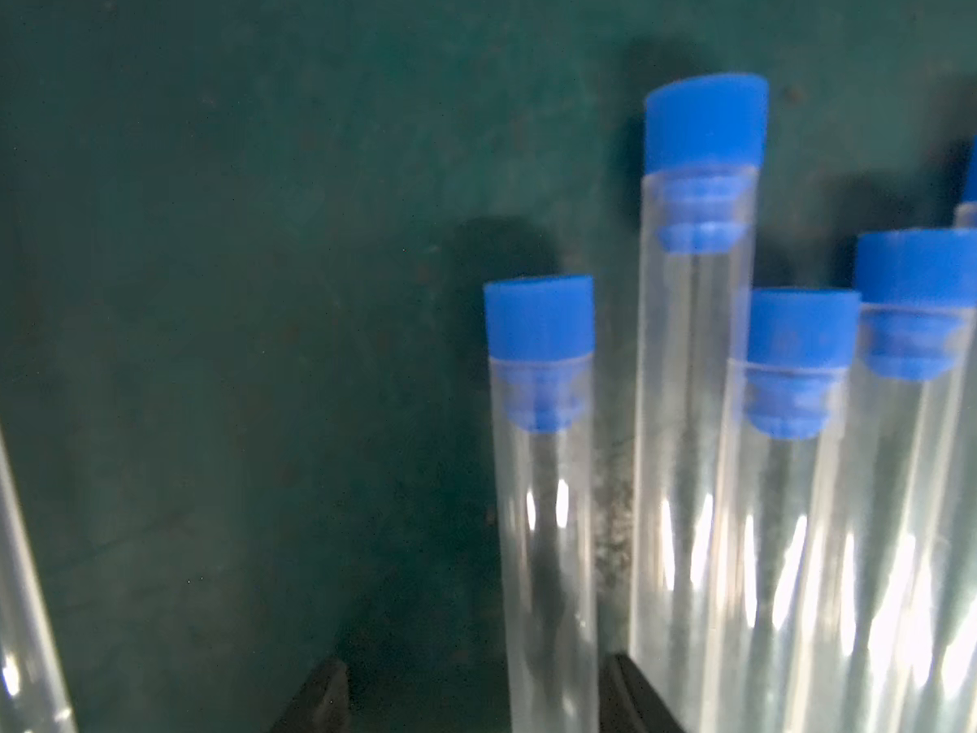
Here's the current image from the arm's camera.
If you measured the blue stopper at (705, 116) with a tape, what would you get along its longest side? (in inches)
0.6 inches

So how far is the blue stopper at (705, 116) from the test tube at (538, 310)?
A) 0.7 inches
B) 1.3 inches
B)

